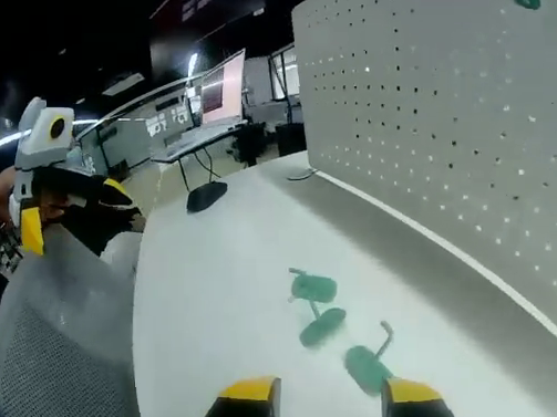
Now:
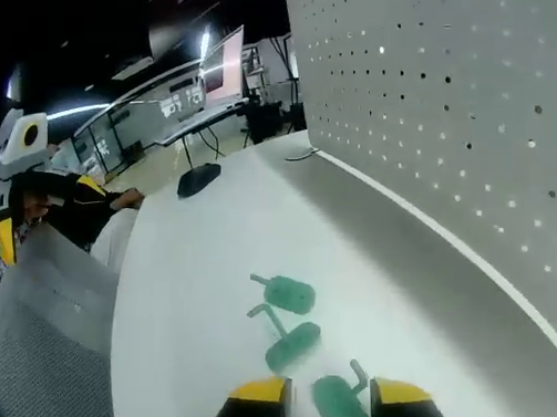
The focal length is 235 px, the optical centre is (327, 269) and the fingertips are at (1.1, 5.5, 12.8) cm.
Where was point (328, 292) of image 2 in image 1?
[347, 286]
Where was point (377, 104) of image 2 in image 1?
[375, 123]
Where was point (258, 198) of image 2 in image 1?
[269, 213]
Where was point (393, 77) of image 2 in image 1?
[391, 95]
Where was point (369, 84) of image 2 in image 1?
[368, 103]
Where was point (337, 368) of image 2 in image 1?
[363, 341]
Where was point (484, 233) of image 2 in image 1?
[482, 244]
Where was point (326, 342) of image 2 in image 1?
[350, 323]
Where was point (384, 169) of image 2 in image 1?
[382, 186]
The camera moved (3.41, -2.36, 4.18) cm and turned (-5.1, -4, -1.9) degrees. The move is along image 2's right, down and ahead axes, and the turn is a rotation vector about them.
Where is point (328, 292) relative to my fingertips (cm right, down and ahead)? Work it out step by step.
Match in image 1: (347, 286)
Lens distortion: small
With the camera's turn undone = (347, 286) rotated by (5.1, 4, 1.9) degrees = (363, 266)
Disparity in x = 363 - 328 = 35 px
Pixels from centre = 363 - 327 = 36 px
Depth = (focal length × move right - pixels from centre × move ahead) / disparity = (235 × 3.41 - 36 × 4.18) / 35 = (801.35 - 150.48) / 35 = 650.87 / 35 = 18.6 cm
Right of the camera = (x - centre x) × depth / focal length = (328 - 327) × 18.6 / 235 = 0.1 cm
Down from the camera = (y - centre y) × depth / focal length = (292 - 269) × 18.6 / 235 = 1.8 cm
Offset = (right, down, depth) - fingertips = (0.1, 1.8, 18.6) - (1.1, 5.5, 12.8) = (-1.0, -3.7, 5.8) cm
Between the fingers? no
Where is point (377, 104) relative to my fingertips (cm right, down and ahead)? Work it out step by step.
Match in image 1: (375, 123)
Lens distortion: noticeable, but triangulation still works here
With the camera's turn undone = (375, 123) rotated by (5.1, 4, 1.9) degrees = (402, 91)
Disparity in x = 402 - 377 = 25 px
Pixels from centre = 402 - 327 = 75 px
Depth = (focal length × move right - pixels from centre × move ahead) / disparity = (235 × 3.41 - 75 × 4.18) / 25 = (801.35 - 313.5) / 25 = 487.85 / 25 = 19.5 cm
Right of the camera ≈ 5.1 cm
Down from the camera ≈ -17.1 cm
Offset = (right, down, depth) - fingertips = (5.1, -17.1, 19.5) - (1.1, 5.5, 12.8) = (4.0, -22.6, 6.7) cm
Between the fingers? no
